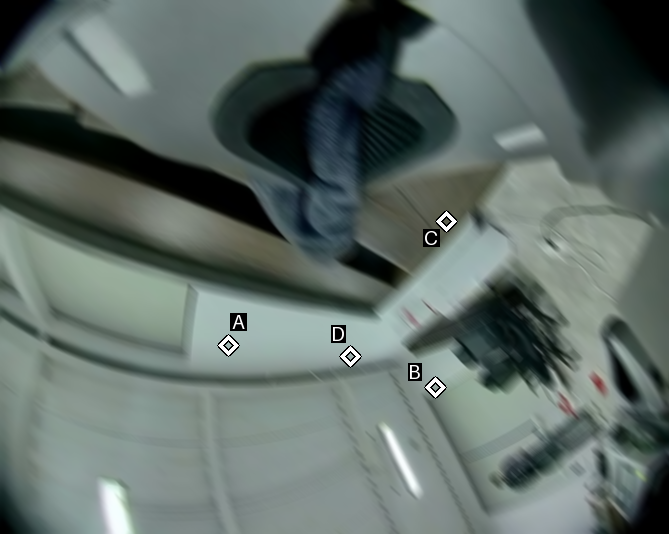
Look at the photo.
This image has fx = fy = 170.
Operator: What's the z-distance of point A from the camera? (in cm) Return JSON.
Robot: {"value_cm": 106}
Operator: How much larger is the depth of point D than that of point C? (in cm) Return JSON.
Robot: {"value_cm": 183}
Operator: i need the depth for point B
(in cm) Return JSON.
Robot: {"value_cm": 256}
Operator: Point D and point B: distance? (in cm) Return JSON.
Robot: {"value_cm": 215}
